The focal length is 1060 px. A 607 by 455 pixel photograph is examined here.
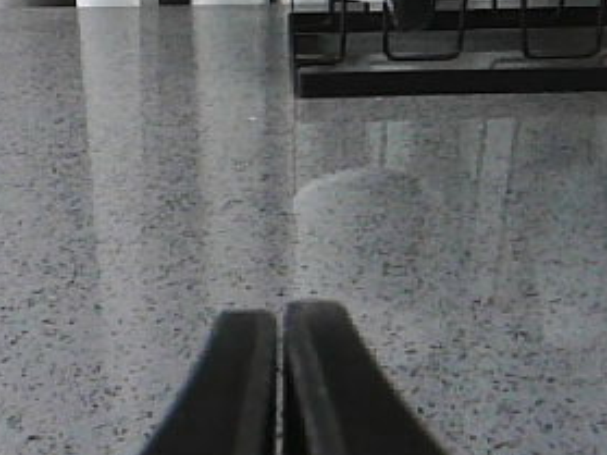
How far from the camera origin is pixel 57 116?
1.848ft

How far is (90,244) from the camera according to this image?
1.406 ft

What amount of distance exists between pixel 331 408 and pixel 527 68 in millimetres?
557

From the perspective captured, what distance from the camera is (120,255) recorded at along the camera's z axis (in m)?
0.421

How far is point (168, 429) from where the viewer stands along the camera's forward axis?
0.291 feet

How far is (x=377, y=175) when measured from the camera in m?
0.488

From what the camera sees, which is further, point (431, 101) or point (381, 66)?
point (381, 66)

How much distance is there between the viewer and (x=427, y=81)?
58.6cm

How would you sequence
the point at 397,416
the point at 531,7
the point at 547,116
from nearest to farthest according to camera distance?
the point at 397,416 → the point at 547,116 → the point at 531,7

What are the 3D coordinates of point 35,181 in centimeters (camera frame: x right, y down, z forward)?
(-12.2, -2.1, 48.8)

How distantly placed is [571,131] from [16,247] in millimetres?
275

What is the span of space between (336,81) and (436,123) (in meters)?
0.068

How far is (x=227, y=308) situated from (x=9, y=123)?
0.757 feet

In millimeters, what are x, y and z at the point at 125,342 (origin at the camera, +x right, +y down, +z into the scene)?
(-60, 38, 364)

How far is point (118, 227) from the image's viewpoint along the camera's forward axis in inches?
17.42

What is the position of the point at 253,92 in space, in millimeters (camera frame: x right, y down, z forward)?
(-28, -76, 595)

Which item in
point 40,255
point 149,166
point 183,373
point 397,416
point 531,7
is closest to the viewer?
point 397,416

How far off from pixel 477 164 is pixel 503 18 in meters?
0.226

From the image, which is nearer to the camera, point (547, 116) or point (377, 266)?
point (377, 266)

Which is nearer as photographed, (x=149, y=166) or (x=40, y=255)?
(x=40, y=255)

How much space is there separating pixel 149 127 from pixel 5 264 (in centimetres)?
15.1

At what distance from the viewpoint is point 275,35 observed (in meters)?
0.696

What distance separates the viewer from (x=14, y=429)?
32.4 cm
